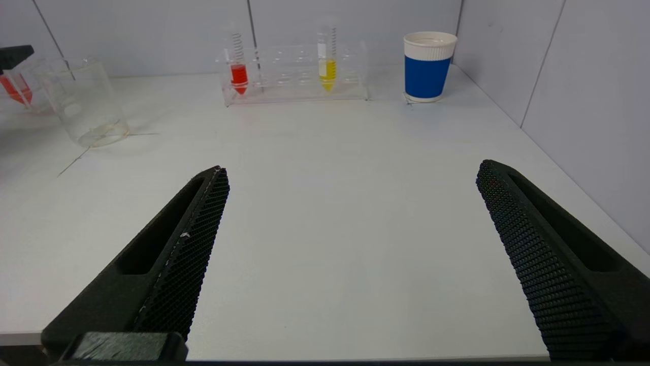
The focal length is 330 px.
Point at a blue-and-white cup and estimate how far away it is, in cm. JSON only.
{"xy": [429, 46], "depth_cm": 46.3}
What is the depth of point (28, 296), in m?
0.262
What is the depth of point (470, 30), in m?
0.592
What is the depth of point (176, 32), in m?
0.645
